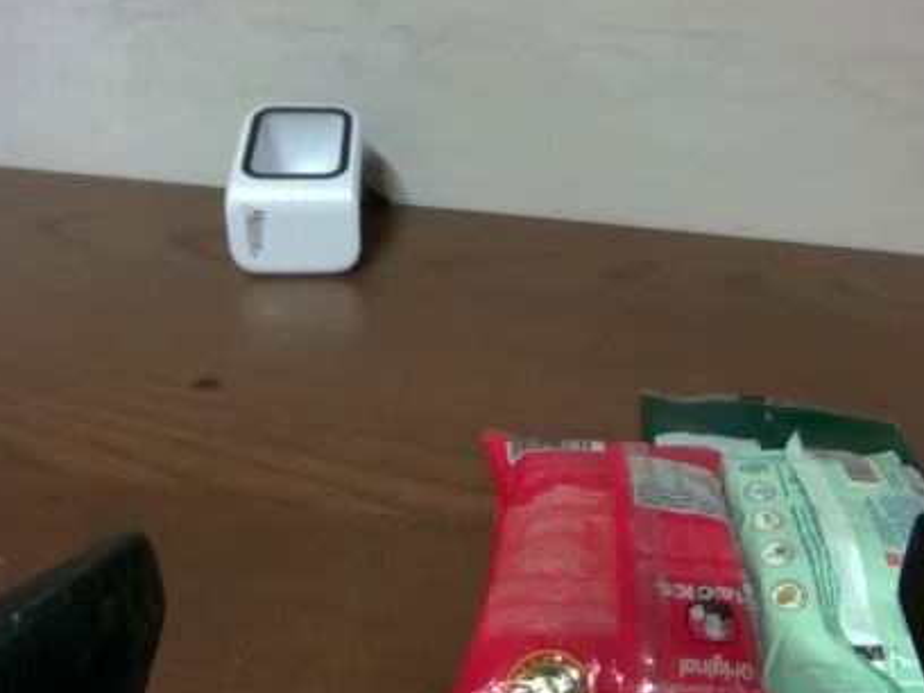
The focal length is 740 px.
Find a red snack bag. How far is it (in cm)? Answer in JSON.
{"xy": [612, 648], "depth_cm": 23.5}
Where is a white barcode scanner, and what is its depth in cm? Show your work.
Pixel: (291, 198)
Edges: (227, 190), (361, 190)
Size in pixels = 361 − 227 = 134 px
Physical size ≈ 8.6 cm
Depth = focal length × physical size / size in pixels = 740 × 8.6 / 134 = 47.5 cm
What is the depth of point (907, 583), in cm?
9.5
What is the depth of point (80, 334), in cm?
43.8
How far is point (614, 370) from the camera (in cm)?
43.3
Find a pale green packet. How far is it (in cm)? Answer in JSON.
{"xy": [830, 506], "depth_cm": 29.4}
